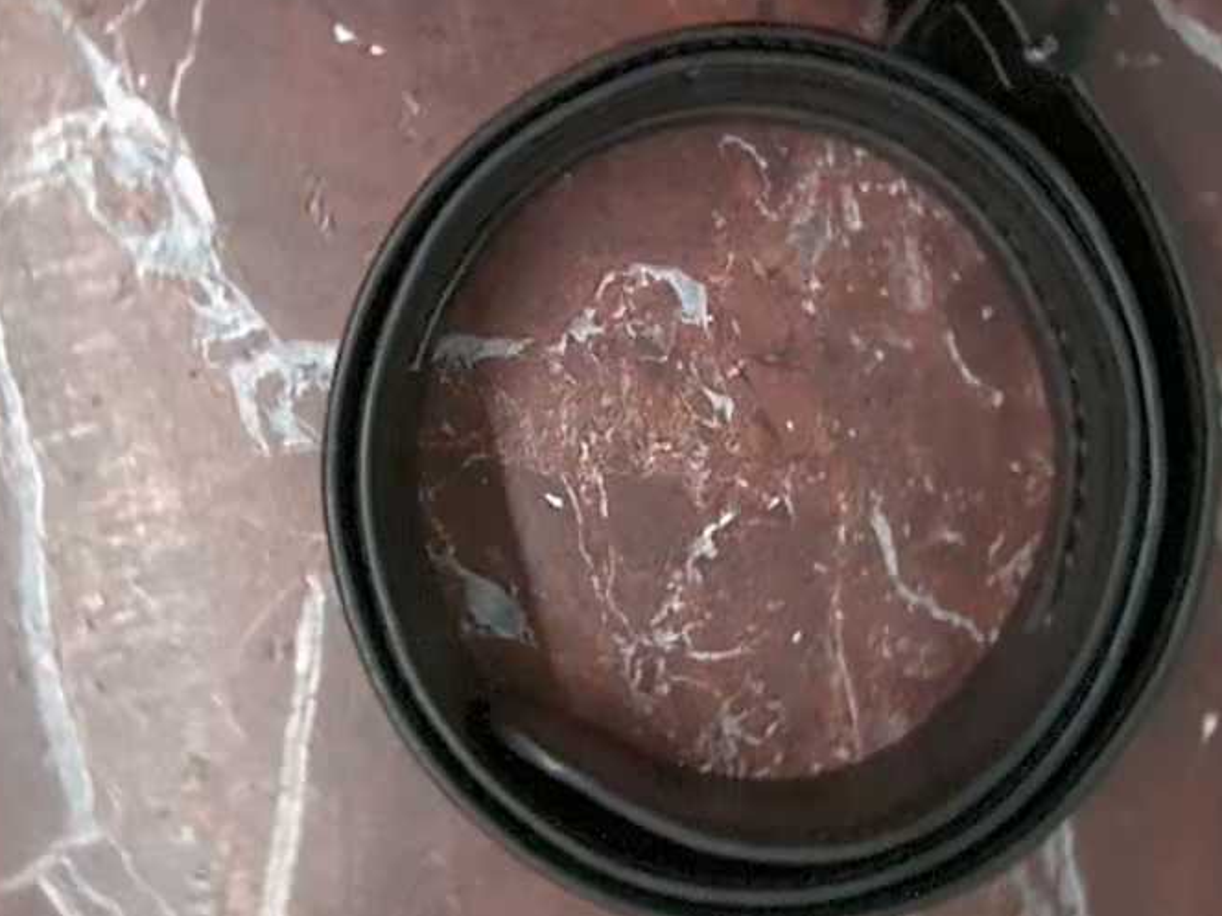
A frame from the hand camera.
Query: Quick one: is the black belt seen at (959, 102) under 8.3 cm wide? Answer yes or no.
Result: No
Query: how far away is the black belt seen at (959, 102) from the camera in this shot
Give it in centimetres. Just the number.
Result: 19.9
